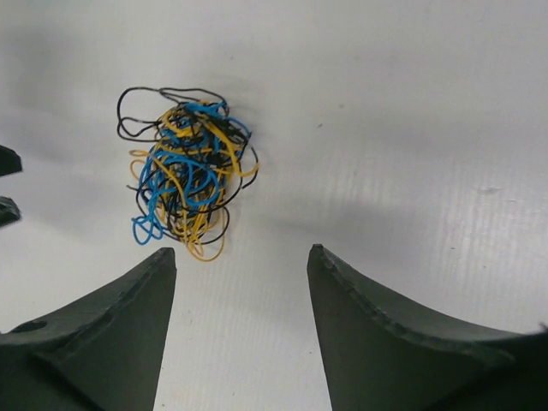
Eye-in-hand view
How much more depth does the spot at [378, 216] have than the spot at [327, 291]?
10.7 centimeters
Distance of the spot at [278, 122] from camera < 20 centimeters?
no
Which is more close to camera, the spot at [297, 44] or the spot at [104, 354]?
the spot at [104, 354]
